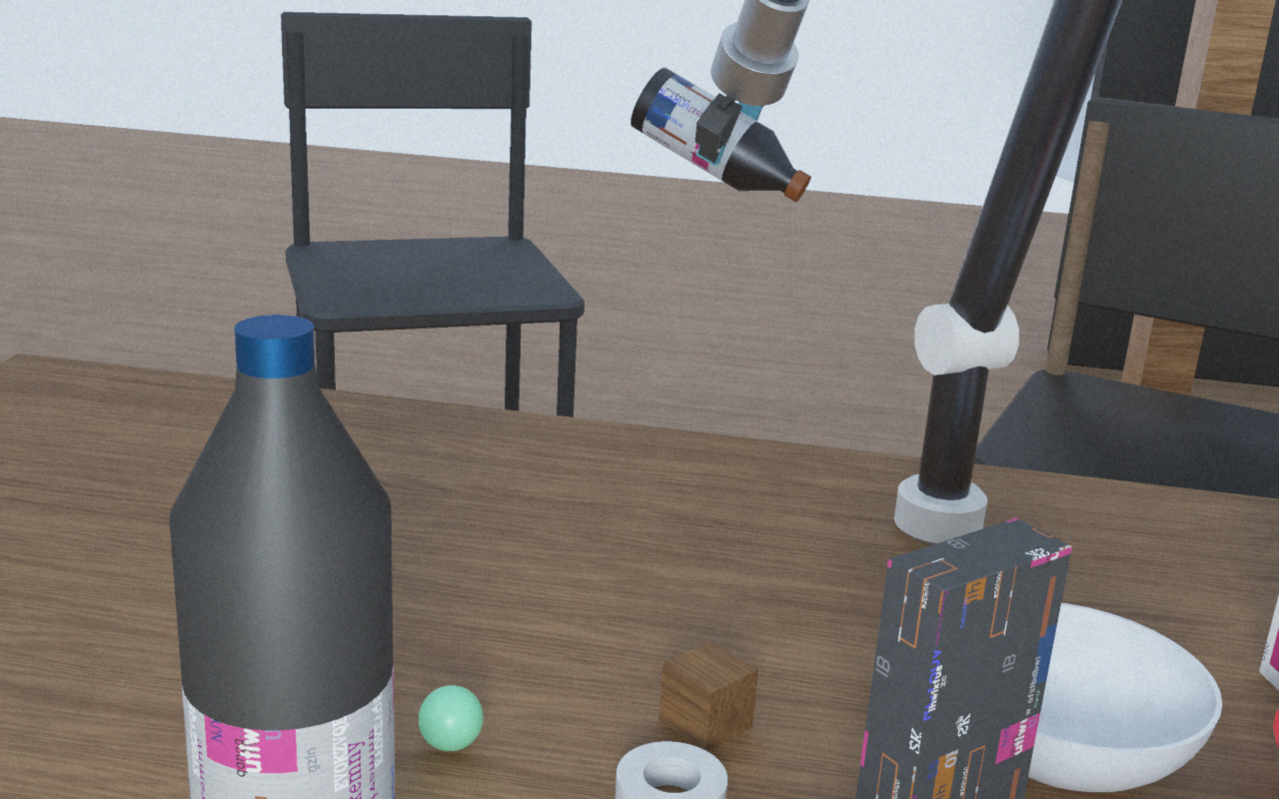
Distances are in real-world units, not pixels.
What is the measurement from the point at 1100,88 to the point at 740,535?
247.4 cm

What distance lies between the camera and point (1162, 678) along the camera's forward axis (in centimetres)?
84.8

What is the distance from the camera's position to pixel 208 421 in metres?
1.23

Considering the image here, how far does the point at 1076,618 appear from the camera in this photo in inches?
34.76

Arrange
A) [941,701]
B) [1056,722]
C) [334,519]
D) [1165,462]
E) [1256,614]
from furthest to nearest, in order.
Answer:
[1165,462], [1256,614], [1056,722], [941,701], [334,519]

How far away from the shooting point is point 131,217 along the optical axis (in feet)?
13.95

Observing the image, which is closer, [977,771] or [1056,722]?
[977,771]

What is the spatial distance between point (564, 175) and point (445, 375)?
2.17 m

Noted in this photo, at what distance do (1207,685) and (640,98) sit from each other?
0.80m

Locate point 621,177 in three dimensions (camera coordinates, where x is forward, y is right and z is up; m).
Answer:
(5.170, -0.069, 0.836)

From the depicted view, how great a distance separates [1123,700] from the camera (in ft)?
2.82

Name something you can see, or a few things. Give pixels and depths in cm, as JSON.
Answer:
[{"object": "block", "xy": [707, 695], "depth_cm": 80.0}]

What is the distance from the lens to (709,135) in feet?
4.24

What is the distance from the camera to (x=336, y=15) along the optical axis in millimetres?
2274

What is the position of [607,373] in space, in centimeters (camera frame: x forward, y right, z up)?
(319.8, -7.6, 6.2)

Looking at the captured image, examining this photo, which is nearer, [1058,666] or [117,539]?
[1058,666]

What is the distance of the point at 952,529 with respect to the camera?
1070 millimetres

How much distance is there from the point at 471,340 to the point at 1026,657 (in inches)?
107.91
